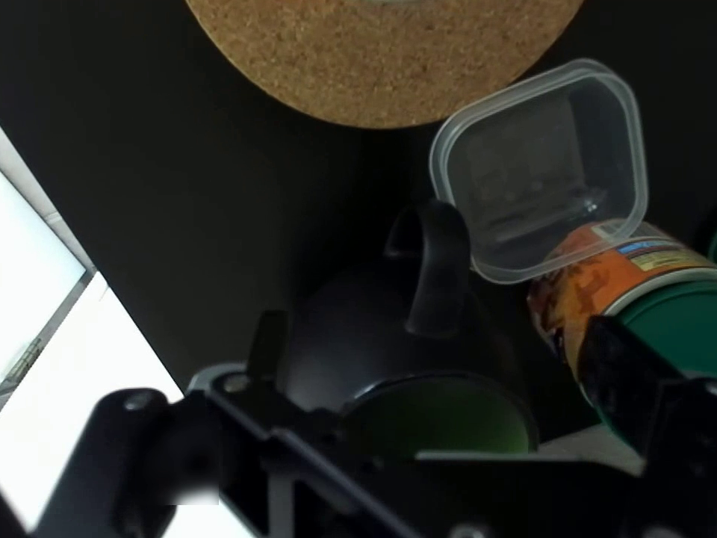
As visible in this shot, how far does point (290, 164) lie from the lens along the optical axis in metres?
0.260

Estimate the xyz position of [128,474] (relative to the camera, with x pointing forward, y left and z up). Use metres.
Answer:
(0.086, 0.037, -0.033)

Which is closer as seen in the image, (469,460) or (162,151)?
(469,460)

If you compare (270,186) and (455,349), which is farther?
(270,186)

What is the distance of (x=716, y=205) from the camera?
29.9cm

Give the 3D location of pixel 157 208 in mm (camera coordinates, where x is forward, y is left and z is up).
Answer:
(261, 98, 29)

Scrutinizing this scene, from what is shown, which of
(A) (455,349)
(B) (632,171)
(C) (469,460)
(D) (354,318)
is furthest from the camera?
(B) (632,171)

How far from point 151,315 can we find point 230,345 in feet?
0.148

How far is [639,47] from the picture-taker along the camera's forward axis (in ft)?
0.840

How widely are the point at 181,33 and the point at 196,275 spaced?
11.5 cm

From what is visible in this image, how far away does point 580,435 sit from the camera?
0.367 meters

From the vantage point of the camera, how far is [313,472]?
0.085 m

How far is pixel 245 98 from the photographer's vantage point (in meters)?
0.244

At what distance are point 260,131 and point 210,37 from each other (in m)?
0.045

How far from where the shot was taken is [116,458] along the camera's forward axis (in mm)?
89

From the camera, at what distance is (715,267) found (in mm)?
245

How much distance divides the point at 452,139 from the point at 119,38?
5.77 inches

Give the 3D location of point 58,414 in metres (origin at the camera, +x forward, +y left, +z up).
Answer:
(0.710, 0.400, -0.194)

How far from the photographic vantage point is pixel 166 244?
270mm

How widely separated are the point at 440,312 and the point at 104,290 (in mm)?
937

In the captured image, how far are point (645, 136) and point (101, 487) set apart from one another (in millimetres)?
282

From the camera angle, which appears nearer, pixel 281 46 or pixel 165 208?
pixel 281 46

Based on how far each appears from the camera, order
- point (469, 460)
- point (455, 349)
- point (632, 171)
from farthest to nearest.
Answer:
point (632, 171)
point (455, 349)
point (469, 460)
